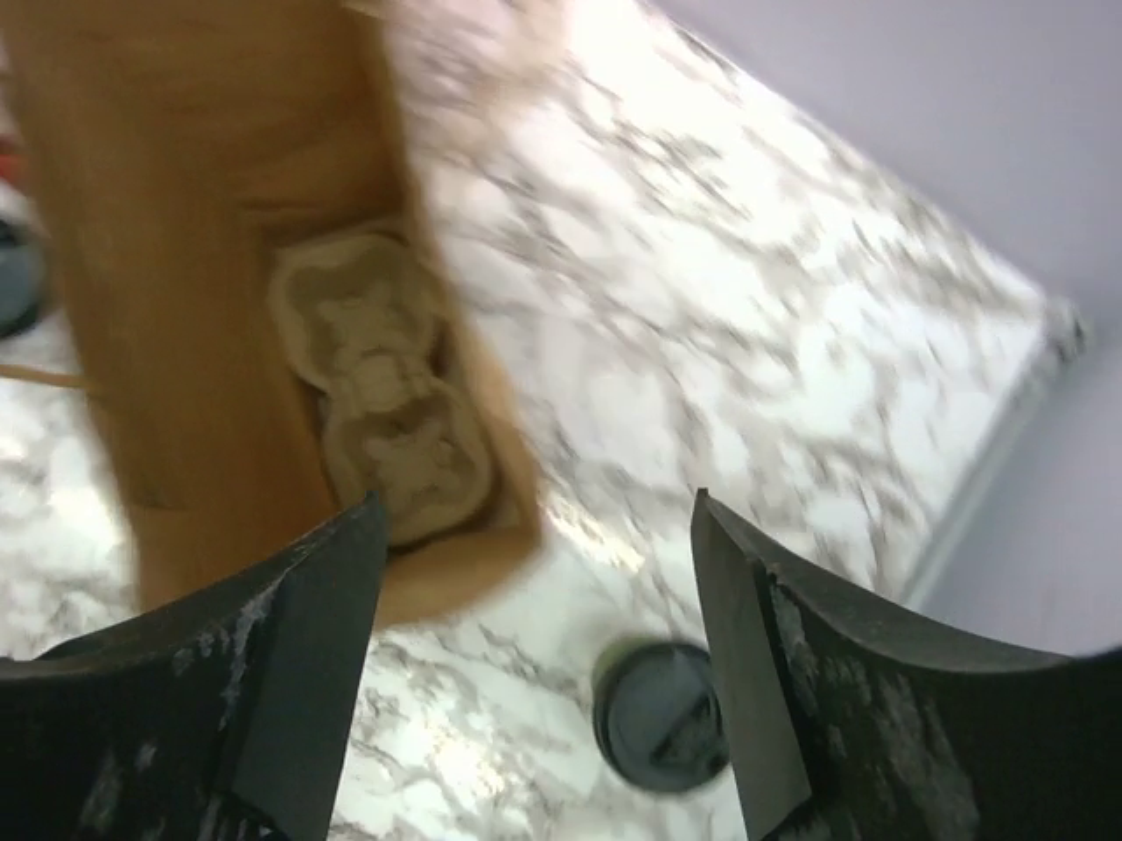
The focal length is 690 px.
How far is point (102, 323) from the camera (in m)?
0.25
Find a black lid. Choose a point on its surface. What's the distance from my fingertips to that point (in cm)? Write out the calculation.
Where the fingertips would meet: at (537, 515), depth ≈ 14.9 cm
Black lid: at (656, 717), depth ≈ 39.1 cm
Forward = object depth − fingertip depth = 39.1 − 14.9 = 24.2 cm
Right of the fingertips ≈ 5.8 cm
Down from the fingertips ≈ 14.8 cm
Distance = √(forward² + right² + down²) = √(24.2² + 5.8² + 14.8²) = 29.0 cm
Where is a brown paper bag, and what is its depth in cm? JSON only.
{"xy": [204, 135], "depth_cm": 36.0}
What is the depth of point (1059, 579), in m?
0.48
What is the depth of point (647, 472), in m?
0.53
